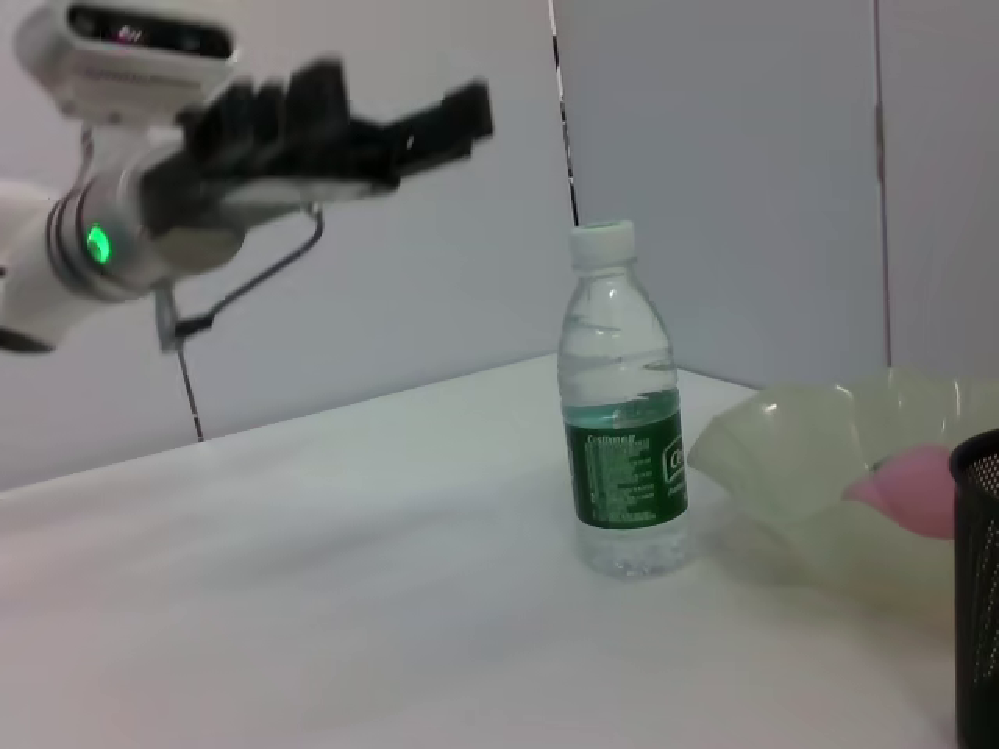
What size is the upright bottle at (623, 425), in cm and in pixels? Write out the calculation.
Real size: about 17.7 cm
Edge pixels: (598, 225), (642, 575)
Size in the image = sqrt((642 - 598)^2 + (575 - 225)^2) = 353 px
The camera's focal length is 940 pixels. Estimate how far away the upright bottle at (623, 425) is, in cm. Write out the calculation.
Distance from the camera = focal length * real size / size in the image = 940 * 17.7 / 353 = 47.1 cm
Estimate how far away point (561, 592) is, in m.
0.479
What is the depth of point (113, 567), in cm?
59.0
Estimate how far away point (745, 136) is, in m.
0.702
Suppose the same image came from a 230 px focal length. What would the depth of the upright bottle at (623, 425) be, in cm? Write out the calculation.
Distance from the camera = focal length * real size / size in the image = 230 * 17.7 / 353 = 11.5 cm
